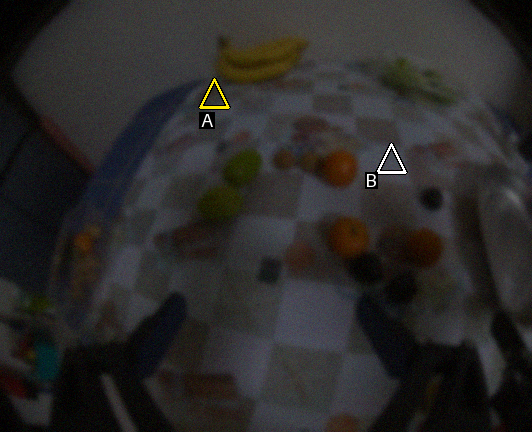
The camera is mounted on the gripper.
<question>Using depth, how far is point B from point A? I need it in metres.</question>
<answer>0.394</answer>
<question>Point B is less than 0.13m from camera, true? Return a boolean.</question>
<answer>False</answer>
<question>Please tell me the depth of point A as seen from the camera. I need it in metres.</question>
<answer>0.373</answer>
